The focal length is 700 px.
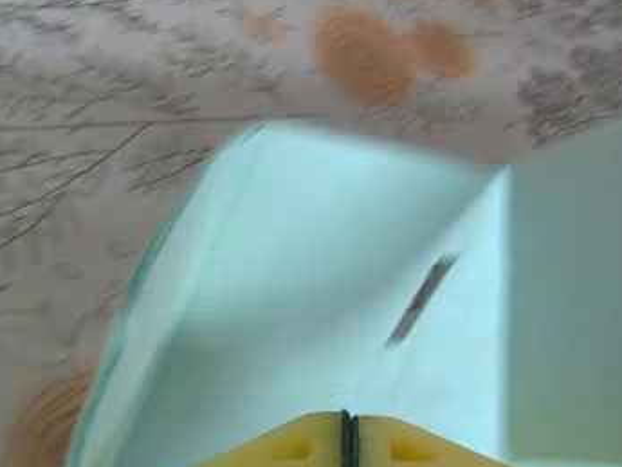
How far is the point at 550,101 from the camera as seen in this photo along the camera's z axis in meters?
0.314

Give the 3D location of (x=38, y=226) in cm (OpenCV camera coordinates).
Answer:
(-7.5, -0.2, 19.6)

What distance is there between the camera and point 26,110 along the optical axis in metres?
0.208

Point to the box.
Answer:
(619, 283)

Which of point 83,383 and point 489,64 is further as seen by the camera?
point 489,64

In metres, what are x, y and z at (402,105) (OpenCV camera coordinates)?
(0.036, -0.050, 0.273)

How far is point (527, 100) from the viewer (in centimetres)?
30.7

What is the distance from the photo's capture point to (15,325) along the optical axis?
18.4 centimetres

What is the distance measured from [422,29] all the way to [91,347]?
19.2 centimetres

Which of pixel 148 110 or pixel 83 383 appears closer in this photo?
pixel 83 383

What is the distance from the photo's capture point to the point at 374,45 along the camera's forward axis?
0.281 meters

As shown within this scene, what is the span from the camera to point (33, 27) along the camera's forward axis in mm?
219

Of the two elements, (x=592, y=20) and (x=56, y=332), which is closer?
(x=56, y=332)

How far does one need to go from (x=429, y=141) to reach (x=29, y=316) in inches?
6.22

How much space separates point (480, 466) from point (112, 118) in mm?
175

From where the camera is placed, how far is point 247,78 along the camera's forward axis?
247mm

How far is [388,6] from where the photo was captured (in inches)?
11.55
